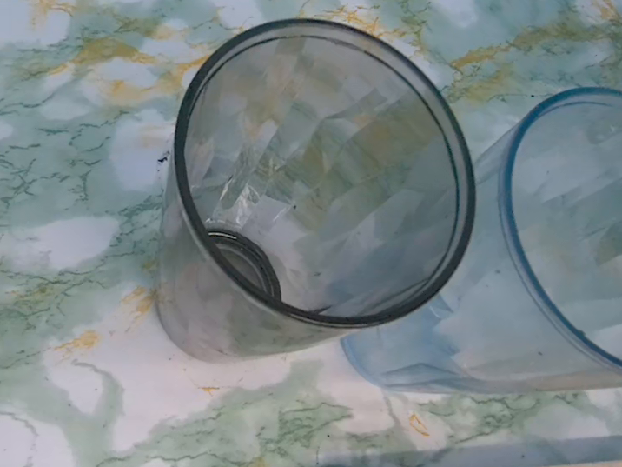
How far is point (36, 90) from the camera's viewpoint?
0.943 ft

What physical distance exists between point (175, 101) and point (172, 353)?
5.10 inches

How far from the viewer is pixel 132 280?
0.28 meters

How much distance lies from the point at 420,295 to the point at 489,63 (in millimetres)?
279

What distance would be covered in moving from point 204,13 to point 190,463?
0.764 feet

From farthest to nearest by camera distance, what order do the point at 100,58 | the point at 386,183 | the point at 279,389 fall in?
the point at 100,58 > the point at 279,389 > the point at 386,183

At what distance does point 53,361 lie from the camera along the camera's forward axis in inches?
9.78

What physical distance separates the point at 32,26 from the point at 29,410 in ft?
0.63

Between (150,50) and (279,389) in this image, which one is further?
(150,50)

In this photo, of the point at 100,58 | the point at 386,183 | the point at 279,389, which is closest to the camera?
the point at 386,183

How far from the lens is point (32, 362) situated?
24.5cm

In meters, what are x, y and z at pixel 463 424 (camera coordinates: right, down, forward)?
(0.074, 0.092, 0.318)

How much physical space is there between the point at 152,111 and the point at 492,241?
195 mm

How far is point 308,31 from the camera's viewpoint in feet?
0.58

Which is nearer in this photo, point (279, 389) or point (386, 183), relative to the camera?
point (386, 183)

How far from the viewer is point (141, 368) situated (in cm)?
26.3

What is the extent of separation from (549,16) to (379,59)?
300 millimetres

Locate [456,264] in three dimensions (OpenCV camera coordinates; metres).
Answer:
(0.037, 0.009, 0.171)

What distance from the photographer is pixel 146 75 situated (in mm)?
314

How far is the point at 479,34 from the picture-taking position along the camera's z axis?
1.353ft

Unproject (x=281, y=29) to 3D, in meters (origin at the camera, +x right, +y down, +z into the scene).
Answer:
(-0.010, -0.054, 0.173)

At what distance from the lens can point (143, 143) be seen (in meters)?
0.30
